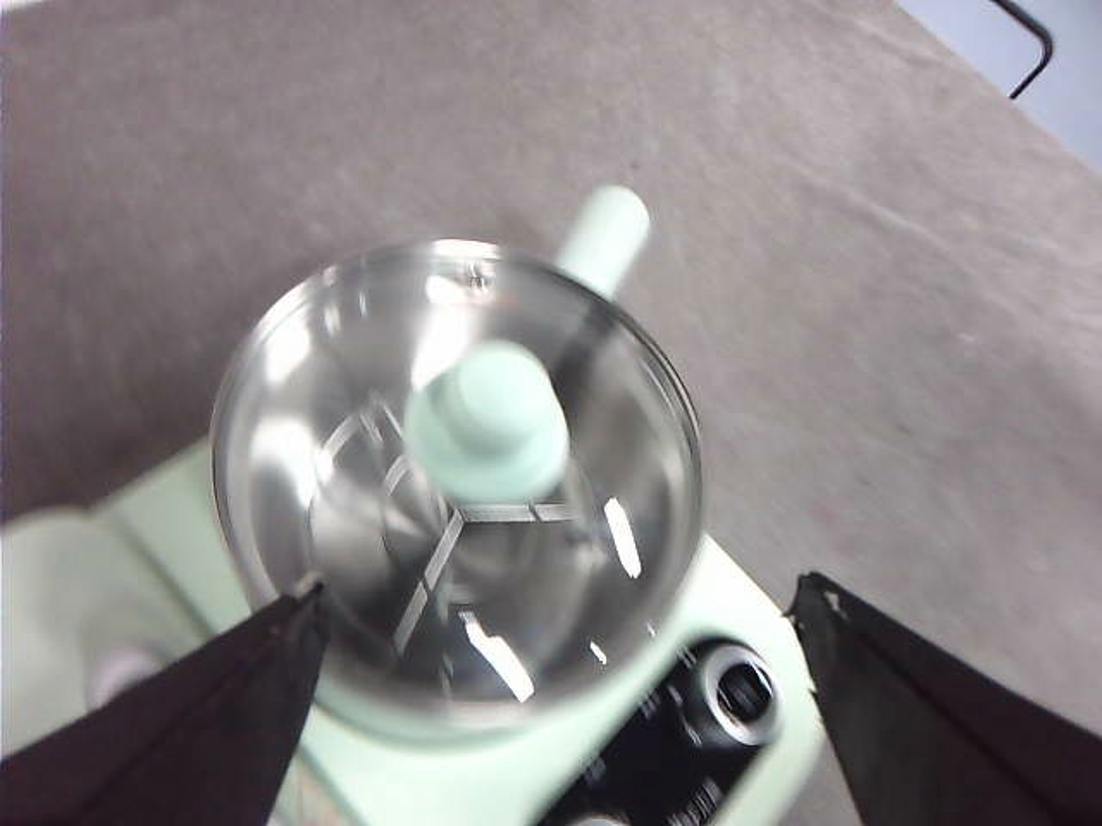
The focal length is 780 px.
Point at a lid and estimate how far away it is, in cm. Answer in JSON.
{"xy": [303, 460], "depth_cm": 24.8}
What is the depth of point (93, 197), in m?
0.415
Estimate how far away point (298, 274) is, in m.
0.427
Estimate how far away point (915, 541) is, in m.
0.454
